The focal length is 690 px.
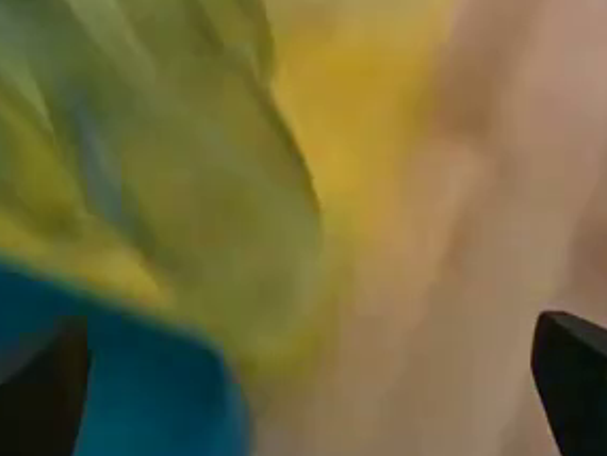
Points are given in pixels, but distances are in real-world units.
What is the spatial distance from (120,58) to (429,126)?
0.583 ft

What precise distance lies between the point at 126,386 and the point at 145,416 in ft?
0.051

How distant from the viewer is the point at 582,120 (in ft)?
0.992

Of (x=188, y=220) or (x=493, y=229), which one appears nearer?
(x=188, y=220)

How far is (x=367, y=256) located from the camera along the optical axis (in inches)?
11.29

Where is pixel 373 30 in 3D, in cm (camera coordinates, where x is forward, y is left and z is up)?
(33.4, -3.3, 9.5)

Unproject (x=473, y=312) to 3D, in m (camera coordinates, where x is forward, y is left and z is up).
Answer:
(0.268, -0.065, -0.032)

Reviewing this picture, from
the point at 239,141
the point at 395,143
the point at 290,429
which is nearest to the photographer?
the point at 239,141

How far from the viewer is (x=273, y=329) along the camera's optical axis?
0.705ft

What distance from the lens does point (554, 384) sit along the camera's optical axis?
103 mm

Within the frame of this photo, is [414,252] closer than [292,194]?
No

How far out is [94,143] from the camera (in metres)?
0.184

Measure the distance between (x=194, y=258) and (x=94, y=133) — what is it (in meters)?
0.048

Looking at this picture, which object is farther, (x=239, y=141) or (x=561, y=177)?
(x=561, y=177)

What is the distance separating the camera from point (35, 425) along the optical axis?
8.3 cm

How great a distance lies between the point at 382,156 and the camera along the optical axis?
12.25 inches

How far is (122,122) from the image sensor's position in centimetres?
18.0

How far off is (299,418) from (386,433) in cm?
3.3

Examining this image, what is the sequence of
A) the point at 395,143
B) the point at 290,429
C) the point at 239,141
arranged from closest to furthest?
1. the point at 239,141
2. the point at 290,429
3. the point at 395,143

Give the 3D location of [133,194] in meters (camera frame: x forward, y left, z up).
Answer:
(0.193, 0.048, 0.009)

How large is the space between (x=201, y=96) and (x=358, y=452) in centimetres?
14.0

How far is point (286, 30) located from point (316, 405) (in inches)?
7.63

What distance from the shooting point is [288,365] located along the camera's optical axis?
269 mm
